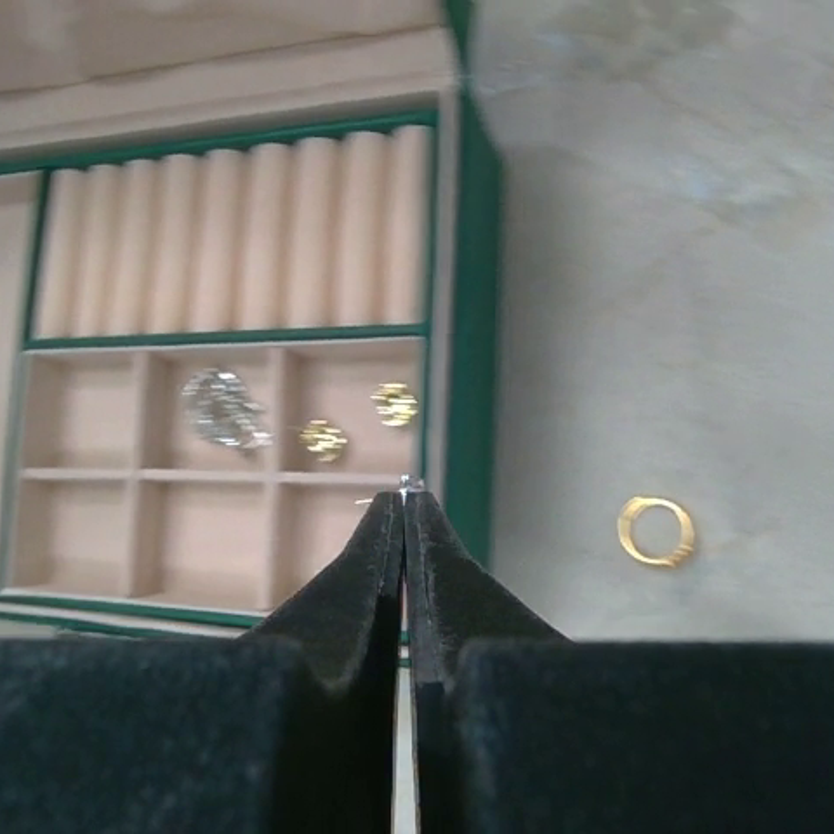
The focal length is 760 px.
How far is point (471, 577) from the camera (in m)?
0.097
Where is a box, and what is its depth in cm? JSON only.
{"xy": [205, 212], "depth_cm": 24.7}
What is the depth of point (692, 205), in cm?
25.4
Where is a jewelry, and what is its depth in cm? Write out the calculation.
Pixel: (635, 504)
Edges: (619, 532), (694, 532)
Size in pixels = 694 - 619 = 75 px
Physical size: about 2.3 cm
Depth = focal length * physical size / size in pixels = 760 * 2.3 / 75 = 23.3 cm
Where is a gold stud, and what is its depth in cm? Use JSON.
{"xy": [324, 438], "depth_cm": 23.6}
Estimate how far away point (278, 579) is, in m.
0.229
